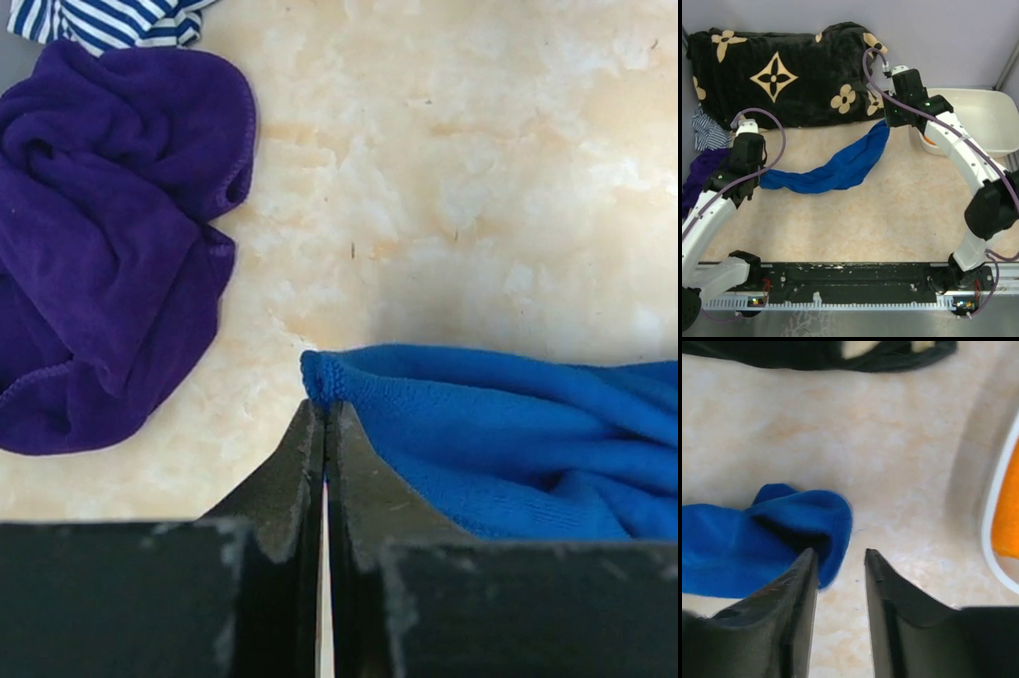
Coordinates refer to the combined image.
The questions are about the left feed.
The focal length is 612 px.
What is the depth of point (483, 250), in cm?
32.1
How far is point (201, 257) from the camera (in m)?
0.335
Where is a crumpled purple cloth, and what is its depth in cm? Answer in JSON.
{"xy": [86, 254], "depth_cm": 31.8}
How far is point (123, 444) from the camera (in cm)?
35.8
